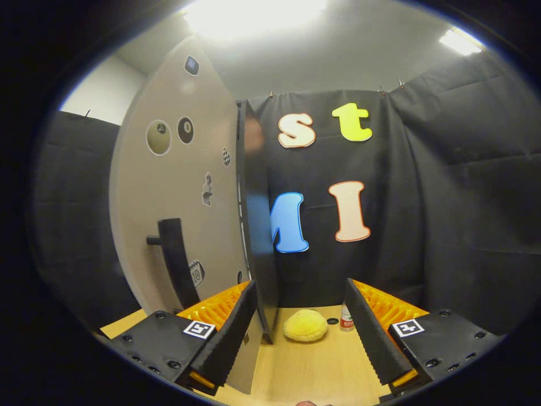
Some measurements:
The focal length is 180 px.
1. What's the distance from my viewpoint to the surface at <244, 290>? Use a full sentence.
In this image, the depth of the surface at <244, 290> is roughly 12.9 centimeters.
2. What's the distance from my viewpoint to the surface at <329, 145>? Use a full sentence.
In this image, the depth of the surface at <329, 145> is roughly 73.5 centimeters.
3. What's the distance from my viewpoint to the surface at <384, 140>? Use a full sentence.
In this image, the depth of the surface at <384, 140> is roughly 66.0 centimeters.
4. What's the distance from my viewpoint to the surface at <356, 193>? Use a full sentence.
In this image, the depth of the surface at <356, 193> is roughly 69.2 centimeters.
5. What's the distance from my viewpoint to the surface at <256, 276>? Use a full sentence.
In this image, the depth of the surface at <256, 276> is roughly 44.4 centimeters.
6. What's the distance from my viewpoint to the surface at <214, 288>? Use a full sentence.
In this image, the depth of the surface at <214, 288> is roughly 27.5 centimeters.
